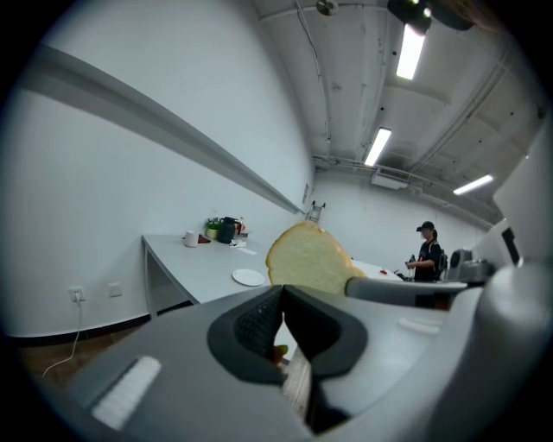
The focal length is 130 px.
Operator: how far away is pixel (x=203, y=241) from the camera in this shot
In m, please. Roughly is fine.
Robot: around 0.9 m
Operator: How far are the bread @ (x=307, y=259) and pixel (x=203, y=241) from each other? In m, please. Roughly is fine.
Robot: around 0.9 m
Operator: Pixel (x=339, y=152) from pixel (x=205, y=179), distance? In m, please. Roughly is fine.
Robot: around 3.2 m
